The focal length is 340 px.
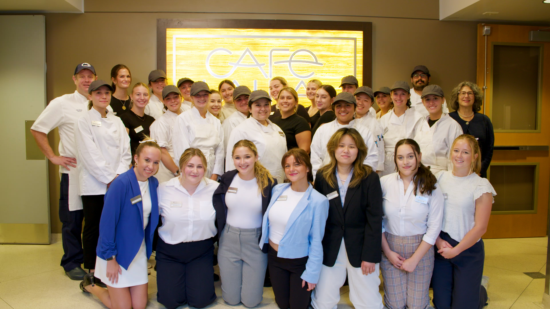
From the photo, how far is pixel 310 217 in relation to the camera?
233cm

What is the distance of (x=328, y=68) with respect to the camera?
4.22 meters

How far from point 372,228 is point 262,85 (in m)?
2.48

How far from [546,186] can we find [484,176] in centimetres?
193

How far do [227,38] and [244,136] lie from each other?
1.76m

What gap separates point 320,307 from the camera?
2375 millimetres

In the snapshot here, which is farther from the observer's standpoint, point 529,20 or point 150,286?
point 529,20

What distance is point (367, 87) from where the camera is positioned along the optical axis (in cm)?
323

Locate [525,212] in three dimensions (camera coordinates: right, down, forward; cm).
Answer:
(325, 76, 441)

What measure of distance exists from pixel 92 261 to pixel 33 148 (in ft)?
6.99

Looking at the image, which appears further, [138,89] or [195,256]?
[138,89]

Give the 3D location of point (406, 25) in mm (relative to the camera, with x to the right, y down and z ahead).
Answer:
(1652, -1612, 4250)

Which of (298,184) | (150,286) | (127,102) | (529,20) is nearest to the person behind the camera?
(298,184)

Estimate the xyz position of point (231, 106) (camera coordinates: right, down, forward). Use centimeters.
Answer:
(-50, -56, 390)

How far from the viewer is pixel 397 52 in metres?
4.25

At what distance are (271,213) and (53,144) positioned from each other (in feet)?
10.5

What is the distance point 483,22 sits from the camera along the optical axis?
4.30 metres

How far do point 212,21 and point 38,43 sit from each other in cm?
204

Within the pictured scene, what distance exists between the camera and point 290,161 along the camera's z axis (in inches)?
93.5

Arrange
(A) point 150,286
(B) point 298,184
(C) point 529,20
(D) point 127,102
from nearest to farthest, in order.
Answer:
(B) point 298,184, (A) point 150,286, (D) point 127,102, (C) point 529,20

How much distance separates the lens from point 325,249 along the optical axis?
2391 mm

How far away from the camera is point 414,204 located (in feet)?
7.66

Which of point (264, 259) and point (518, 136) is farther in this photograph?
point (518, 136)
